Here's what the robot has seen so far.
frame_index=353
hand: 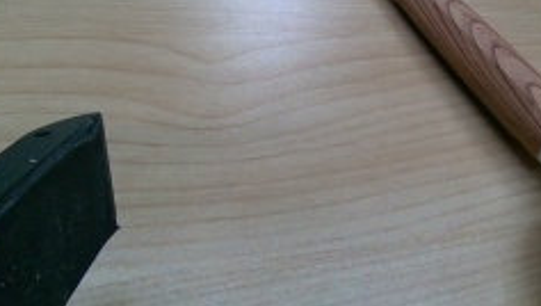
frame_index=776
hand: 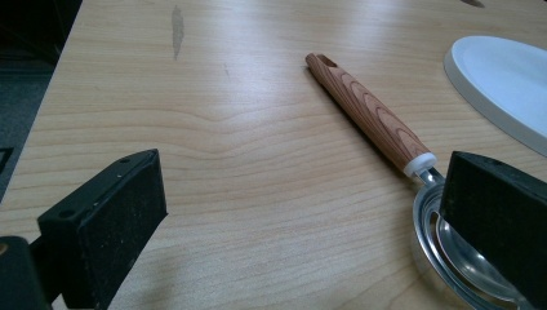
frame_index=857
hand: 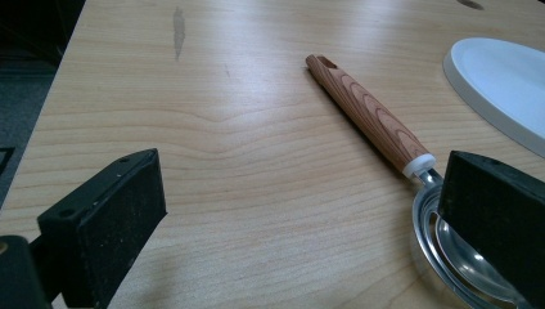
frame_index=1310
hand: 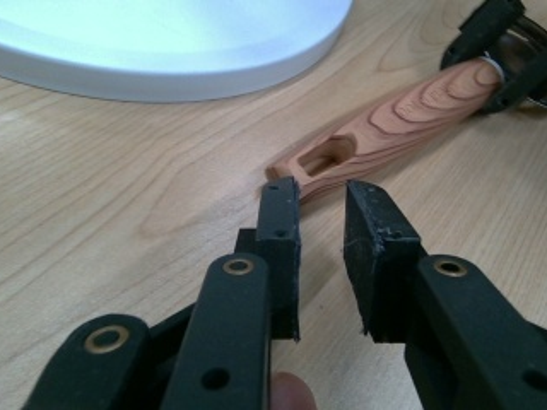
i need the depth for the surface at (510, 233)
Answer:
0.139 m
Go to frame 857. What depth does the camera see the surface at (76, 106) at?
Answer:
0.156 m
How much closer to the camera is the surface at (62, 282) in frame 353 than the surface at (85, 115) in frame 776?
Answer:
0.079 m
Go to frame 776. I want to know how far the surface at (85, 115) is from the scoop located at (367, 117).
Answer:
0.163 m
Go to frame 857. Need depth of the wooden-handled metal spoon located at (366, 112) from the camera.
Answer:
0.175 m
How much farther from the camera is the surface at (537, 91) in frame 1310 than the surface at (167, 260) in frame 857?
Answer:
0.048 m
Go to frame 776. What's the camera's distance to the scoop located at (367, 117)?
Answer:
0.173 m
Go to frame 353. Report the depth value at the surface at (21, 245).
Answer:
0.066 m
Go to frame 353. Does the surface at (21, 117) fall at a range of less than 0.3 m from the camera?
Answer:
Yes
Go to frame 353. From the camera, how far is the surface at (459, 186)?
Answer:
0.150 m
